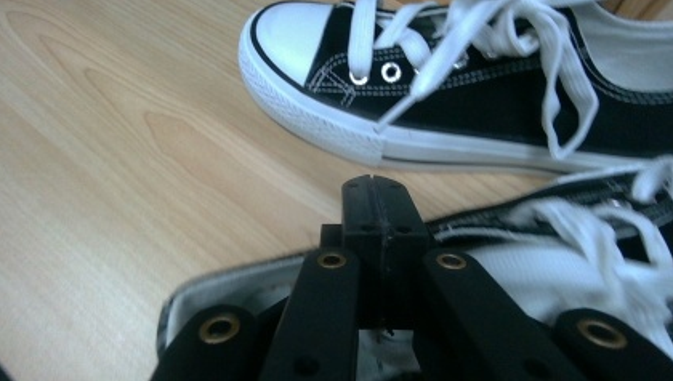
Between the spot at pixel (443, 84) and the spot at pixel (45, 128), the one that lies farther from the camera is the spot at pixel (45, 128).
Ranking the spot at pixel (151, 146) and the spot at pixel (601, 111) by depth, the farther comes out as the spot at pixel (151, 146).
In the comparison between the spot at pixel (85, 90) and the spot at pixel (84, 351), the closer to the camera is the spot at pixel (84, 351).
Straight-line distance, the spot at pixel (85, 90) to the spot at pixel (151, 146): 6.6 centimeters.
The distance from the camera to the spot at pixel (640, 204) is 16.3 centimeters.
